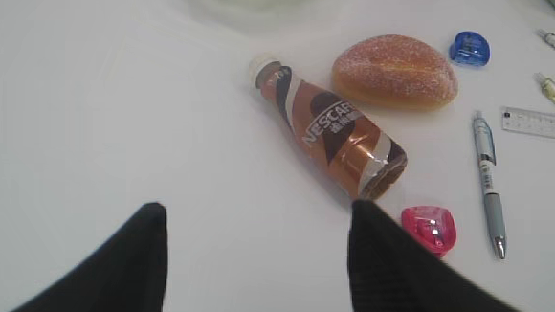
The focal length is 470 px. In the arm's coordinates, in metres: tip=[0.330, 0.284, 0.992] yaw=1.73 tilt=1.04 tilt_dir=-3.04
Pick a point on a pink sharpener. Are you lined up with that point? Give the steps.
Pink sharpener: pixel (428, 223)
Going straight down, the gripper lands: below the image
Gap right in the image ≈ 0.160 m
Gap up in the image ≈ 0.114 m
Image right, in the arm's axes = (cos(yaw), sin(yaw)) = (cos(1.73), sin(1.73)) = (-0.159, 0.987)
Image up, in the arm's axes = (-sin(yaw), cos(yaw)) = (-0.987, -0.159)
Move = gap right × image right + gap up × image up = 0.160 × (-0.159, 0.987) + 0.114 × (-0.987, -0.159) = (-0.138, 0.140) m
Target = tip + move = (0.330, 0.284) + (-0.138, 0.140) = (0.192, 0.424) m
Distance to move = √((-0.138)² + 0.140²) = 0.197 m
Lined up (within 0.02 m)? 0.197 ≥ 0.02, so no
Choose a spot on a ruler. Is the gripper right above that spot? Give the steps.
Ruler: pixel (534, 122)
Going straight down, the gripper lands: below the image
Gap right in the image ≈ 0.296 m
Gap up in the image ≈ 0.230 m
Image right, in the arm's axes = (cos(yaw), sin(yaw)) = (cos(1.73), sin(1.73)) = (-0.159, 0.987)
Image up, in the arm's axes = (-sin(yaw), cos(yaw)) = (-0.987, -0.159)
Move = gap right × image right + gap up × image up = 0.296 × (-0.159, 0.987) + 0.230 × (-0.987, -0.159) = (-0.274, 0.256) m
Target = tip + move = (0.330, 0.284) + (-0.274, 0.256) = (0.056, 0.540) m
Distance to move = √((-0.274)² + 0.256²) = 0.375 m
Lined up (within 0.02 m)? 0.375 ≥ 0.02, so no
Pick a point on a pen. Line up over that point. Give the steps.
Pen: pixel (483, 137)
Going straight down, the gripper lands: below the image
Gap right in the image ≈ 0.237 m
Gap up in the image ≈ 0.206 m
Image right, in the arm's axes = (cos(yaw), sin(yaw)) = (cos(1.73), sin(1.73)) = (-0.159, 0.987)
Image up, in the arm's axes = (-sin(yaw), cos(yaw)) = (-0.987, -0.159)
Move = gap right × image right + gap up × image up = 0.237 × (-0.159, 0.987) + 0.206 × (-0.987, -0.159) = (-0.241, 0.201) m
Target = tip + move = (0.330, 0.284) + (-0.241, 0.201) = (0.089, 0.485) m
Distance to move = √((-0.241)² + 0.201²) = 0.314 m
Lined up to begin with (within 0.02 m)? 0.314 ≥ 0.02, so no
